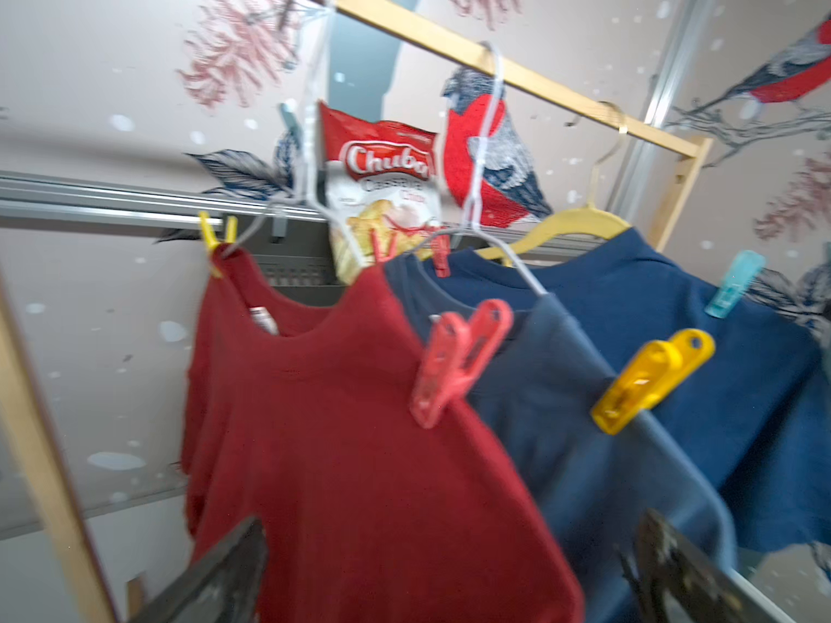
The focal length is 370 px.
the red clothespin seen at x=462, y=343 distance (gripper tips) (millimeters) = 51
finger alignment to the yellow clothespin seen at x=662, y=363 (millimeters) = 81 right / 13 up
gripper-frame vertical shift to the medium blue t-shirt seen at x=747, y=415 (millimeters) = 126 down
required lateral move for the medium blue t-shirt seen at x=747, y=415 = right
